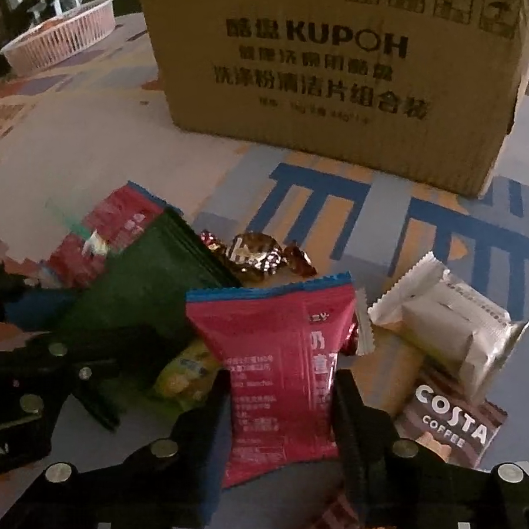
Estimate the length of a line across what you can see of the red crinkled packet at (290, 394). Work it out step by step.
True span ~ 5.9 cm
Endpoints: (268, 288), (305, 462)
Span in pixels = sqrt((305 - 268)**2 + (462 - 288)**2) = 178 px
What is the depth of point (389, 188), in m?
0.212
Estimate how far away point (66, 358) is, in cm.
10.1
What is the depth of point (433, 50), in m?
0.136
